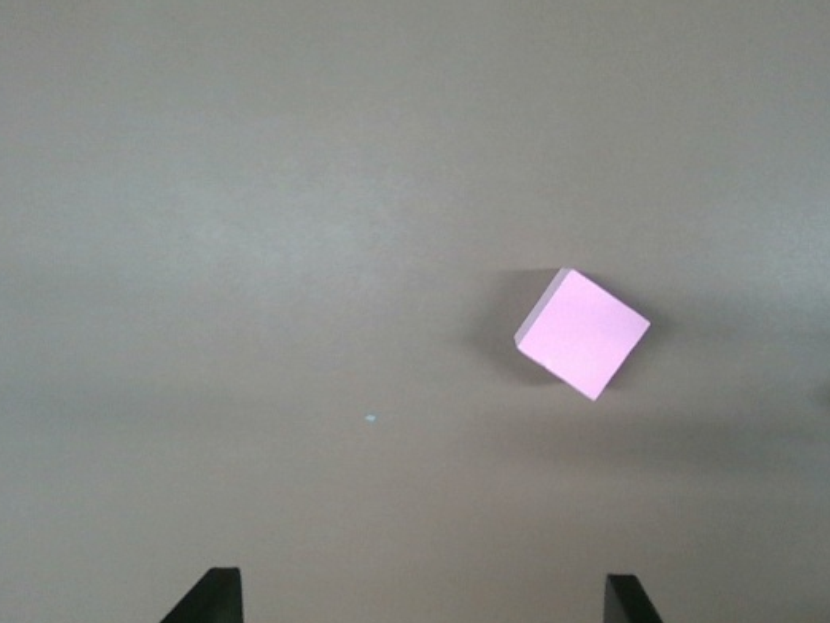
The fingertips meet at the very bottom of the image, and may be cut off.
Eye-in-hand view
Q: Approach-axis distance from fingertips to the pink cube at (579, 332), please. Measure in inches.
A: 8.8 inches
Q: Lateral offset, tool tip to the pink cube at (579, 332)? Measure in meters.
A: right 0.082 meters
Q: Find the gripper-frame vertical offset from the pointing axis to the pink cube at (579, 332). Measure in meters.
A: up 0.067 meters
